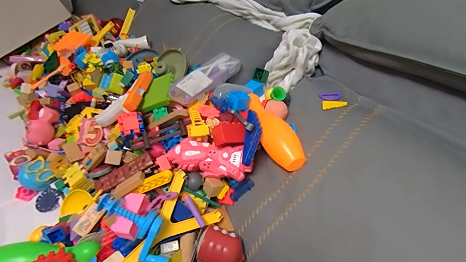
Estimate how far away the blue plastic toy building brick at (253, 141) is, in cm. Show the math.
Edges: (254, 111), (247, 166)
True size ~ 11.1 cm
Size in the image = sqrt((254 - 247)**2 + (166 - 111)**2) = 55 px
Focal length ~ 250 px
Distance from the camera = focal length * true size / size in the image = 250 * 11.1 / 55 = 50.5 cm
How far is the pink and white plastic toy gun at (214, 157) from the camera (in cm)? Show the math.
Edges: (165, 154), (252, 168)
True size ~ 17.9 cm
Size in the image = sqrt((252 - 165)**2 + (168 - 154)**2) = 88 px
Distance from the camera = focal length * true size / size in the image = 250 * 17.9 / 88 = 50.9 cm
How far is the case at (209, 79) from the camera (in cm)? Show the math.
Edges: (172, 100), (236, 58)
True size ~ 17.6 cm
Size in the image = sqrt((236 - 172)**2 + (100 - 58)**2) = 77 px
Distance from the camera = focal length * true size / size in the image = 250 * 17.6 / 77 = 57.1 cm
